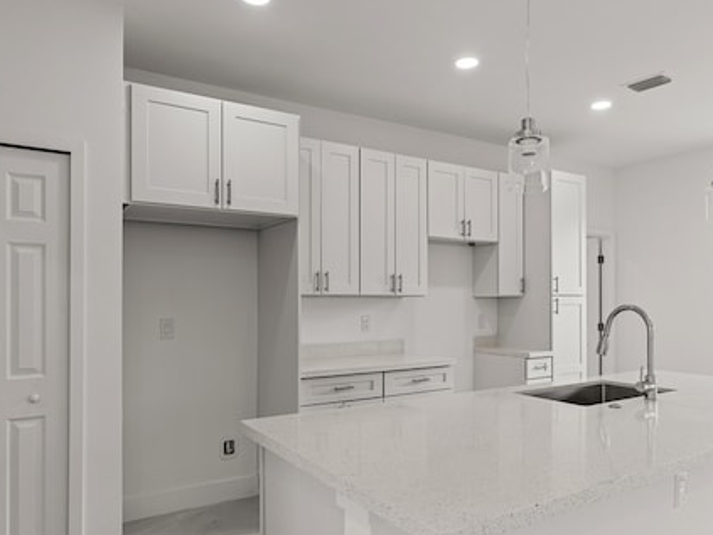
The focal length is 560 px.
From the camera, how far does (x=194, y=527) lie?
10.6 ft

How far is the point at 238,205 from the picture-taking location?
3.18m

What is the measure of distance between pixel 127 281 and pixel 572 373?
11.3 ft

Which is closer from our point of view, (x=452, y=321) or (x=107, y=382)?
(x=107, y=382)

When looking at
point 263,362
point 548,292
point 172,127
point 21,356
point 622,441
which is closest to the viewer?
point 622,441

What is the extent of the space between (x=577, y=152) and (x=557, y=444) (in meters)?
4.37

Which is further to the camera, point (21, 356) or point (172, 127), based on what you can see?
point (172, 127)

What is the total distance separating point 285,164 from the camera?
11.0ft

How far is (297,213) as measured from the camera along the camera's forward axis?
3.37m

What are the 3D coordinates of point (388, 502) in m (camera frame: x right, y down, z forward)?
(0.07, 0.50, 1.17)

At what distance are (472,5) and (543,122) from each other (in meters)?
1.99

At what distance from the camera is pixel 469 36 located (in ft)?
10.1

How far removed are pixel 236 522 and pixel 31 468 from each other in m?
1.24

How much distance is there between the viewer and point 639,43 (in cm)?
310

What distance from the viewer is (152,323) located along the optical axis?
3522 millimetres

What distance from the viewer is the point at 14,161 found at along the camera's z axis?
2565 mm

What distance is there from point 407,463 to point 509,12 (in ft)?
7.56

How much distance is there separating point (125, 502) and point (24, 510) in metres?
0.93

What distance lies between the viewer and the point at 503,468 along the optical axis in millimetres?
1403

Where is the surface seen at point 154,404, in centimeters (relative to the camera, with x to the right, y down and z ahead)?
(-125, 85, 351)

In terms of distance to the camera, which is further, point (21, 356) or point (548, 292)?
point (548, 292)

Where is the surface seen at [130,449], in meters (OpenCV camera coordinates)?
(-1.36, 1.10, 3.42)

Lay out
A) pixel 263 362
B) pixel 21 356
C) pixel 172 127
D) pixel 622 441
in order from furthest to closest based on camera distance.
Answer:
pixel 263 362 > pixel 172 127 > pixel 21 356 > pixel 622 441
